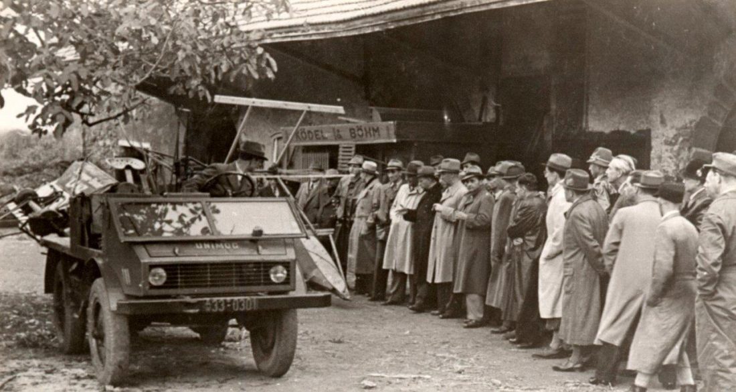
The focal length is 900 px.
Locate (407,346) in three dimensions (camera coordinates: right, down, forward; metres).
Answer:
(0.41, 1.55, 9.33)

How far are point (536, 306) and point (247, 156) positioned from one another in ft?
11.7

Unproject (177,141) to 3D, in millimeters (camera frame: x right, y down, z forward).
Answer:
(-2083, -600, 9867)

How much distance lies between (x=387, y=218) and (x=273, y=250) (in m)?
4.88

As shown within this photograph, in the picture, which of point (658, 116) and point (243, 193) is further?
point (658, 116)

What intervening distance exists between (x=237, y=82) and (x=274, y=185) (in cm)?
490

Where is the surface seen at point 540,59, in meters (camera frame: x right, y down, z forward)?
(2.49, -1.96, 13.01)

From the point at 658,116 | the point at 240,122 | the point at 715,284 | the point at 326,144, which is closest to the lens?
the point at 715,284

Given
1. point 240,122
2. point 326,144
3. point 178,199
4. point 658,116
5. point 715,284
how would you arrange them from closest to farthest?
point 715,284 → point 178,199 → point 658,116 → point 326,144 → point 240,122

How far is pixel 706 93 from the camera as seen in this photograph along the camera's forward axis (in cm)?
1059

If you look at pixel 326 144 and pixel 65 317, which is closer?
pixel 65 317

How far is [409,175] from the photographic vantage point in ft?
39.4

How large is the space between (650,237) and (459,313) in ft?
13.7

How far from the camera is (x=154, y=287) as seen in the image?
23.3ft

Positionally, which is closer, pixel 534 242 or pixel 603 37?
pixel 534 242

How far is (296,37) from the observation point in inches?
554

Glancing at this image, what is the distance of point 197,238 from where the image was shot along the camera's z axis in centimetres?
748

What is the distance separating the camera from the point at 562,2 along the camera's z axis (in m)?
12.1

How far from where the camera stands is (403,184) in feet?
40.7

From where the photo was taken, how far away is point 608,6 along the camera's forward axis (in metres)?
11.0

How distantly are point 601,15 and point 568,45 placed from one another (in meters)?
0.67

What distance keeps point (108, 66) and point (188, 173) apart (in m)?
2.16

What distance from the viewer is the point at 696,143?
1066cm
